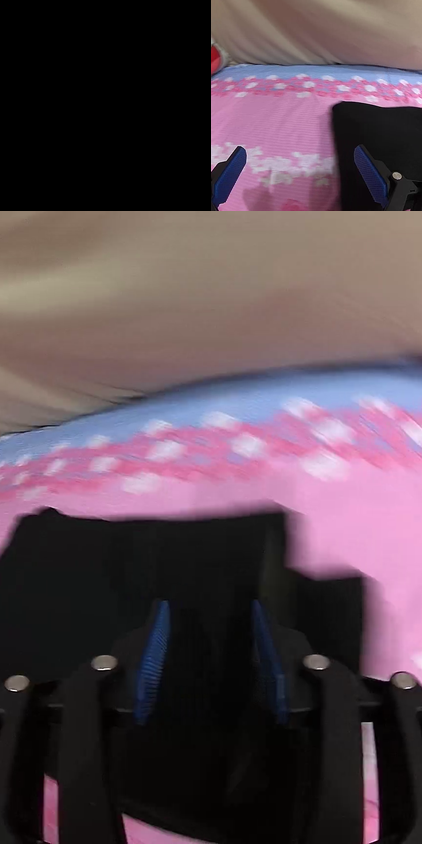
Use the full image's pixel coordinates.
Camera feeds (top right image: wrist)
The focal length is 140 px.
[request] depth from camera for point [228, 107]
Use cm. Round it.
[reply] roughly 33 centimetres
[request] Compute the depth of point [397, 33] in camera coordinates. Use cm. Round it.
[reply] roughly 33 centimetres
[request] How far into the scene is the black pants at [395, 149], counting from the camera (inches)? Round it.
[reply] roughly 8 inches
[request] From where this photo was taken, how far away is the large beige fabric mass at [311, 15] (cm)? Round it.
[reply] roughly 34 centimetres
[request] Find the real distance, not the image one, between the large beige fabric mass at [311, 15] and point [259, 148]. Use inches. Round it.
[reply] roughly 15 inches
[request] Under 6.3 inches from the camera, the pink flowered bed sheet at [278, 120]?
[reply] no
